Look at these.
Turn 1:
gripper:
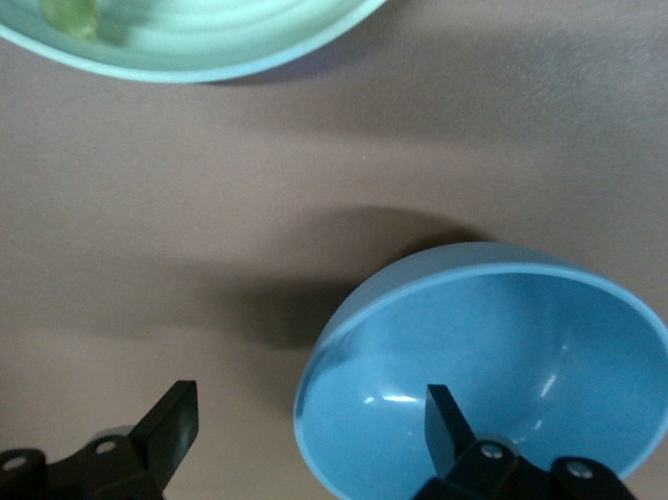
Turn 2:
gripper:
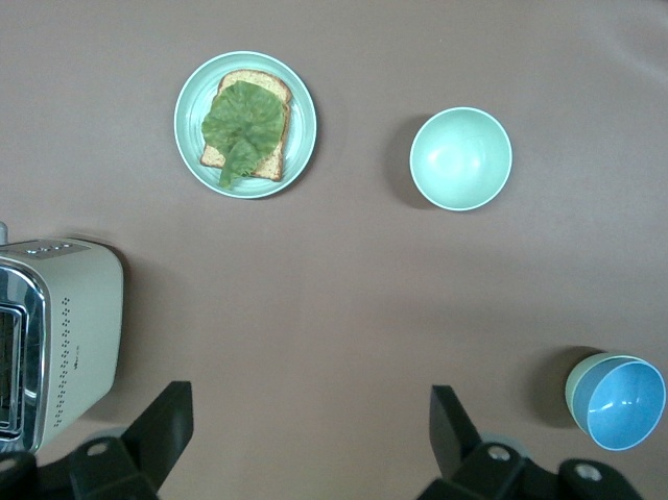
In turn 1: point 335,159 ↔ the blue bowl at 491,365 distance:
4.8 in
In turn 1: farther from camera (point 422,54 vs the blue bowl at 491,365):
The blue bowl at 491,365
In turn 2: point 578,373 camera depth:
23.3 in
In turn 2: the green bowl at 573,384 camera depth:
23.3 in
